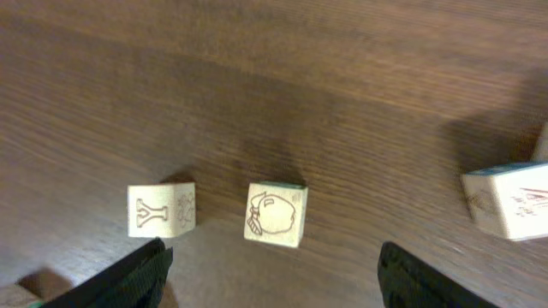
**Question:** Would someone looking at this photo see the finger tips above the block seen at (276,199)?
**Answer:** No.

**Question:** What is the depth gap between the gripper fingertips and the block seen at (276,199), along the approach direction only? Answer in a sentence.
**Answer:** The approach depth from the fingertips to the block seen at (276,199) is about 5.1 centimetres.

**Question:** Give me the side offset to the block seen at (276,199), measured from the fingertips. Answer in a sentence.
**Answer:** The lateral offset of the block seen at (276,199) from the gripper fingertips is 0.3 centimetres right.

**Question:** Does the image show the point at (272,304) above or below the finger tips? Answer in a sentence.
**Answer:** The point at (272,304) appears below the finger tips in the image.

